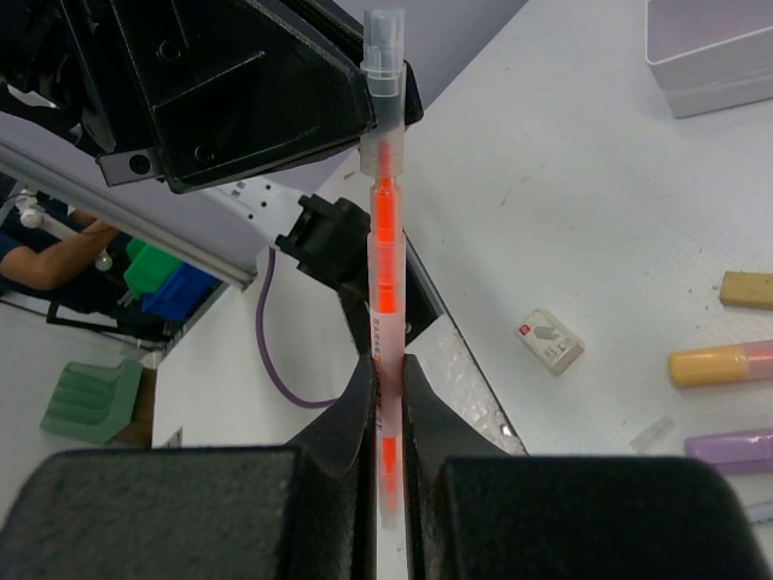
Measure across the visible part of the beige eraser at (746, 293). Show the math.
Real size ~ 2.4 cm
Edge pixels: (746, 306), (747, 272)
Size in the image = sqrt((747 - 746)**2 + (306 - 272)**2) = 34 px
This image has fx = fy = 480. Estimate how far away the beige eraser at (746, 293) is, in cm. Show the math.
Distance from the camera = focal length * real size / size in the image = 480 * 2.4 / 34 = 33.9 cm
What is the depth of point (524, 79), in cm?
58.0
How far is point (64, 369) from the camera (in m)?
2.400
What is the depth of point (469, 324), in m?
0.481
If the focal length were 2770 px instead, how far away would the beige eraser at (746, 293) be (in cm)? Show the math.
Distance from the camera = focal length * real size / size in the image = 2770 * 2.4 / 34 = 195.5 cm
